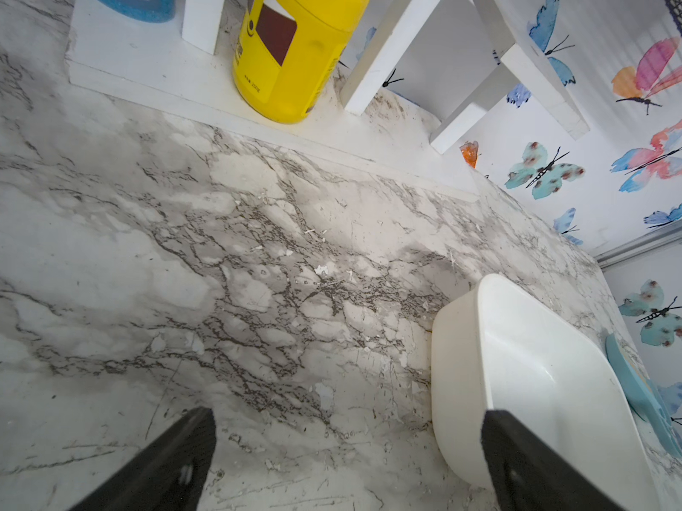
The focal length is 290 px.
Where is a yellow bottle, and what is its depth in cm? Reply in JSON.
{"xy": [294, 36], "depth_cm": 19.3}
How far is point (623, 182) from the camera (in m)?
0.561
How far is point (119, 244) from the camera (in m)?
0.164
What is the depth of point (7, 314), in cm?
13.0
